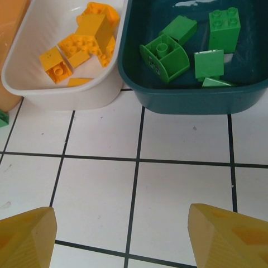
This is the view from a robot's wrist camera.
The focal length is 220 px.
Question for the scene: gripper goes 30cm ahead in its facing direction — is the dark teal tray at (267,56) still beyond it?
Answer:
No
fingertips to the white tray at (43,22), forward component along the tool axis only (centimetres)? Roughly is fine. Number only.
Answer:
34
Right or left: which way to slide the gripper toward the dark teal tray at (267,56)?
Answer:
right
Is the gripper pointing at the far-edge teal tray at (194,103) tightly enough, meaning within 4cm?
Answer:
No
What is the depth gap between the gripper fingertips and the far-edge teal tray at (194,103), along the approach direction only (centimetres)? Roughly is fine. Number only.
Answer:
14
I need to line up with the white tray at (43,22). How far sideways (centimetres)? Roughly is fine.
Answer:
left 12
